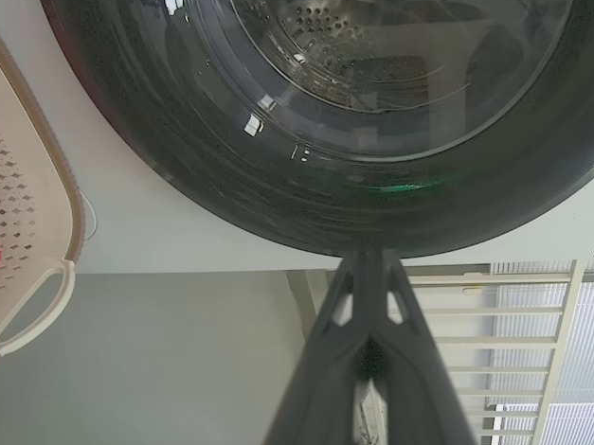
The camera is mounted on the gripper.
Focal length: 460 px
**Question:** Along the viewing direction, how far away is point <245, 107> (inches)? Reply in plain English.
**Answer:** The camera is 18.4 inches from point <245, 107>.

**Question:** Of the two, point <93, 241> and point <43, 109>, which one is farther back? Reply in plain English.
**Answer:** My answer is point <93, 241>.

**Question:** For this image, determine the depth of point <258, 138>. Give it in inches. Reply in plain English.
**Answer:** 18.7 inches, roughly.

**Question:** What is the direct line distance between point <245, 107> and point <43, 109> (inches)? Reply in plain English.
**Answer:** Approximately 8.1 inches.

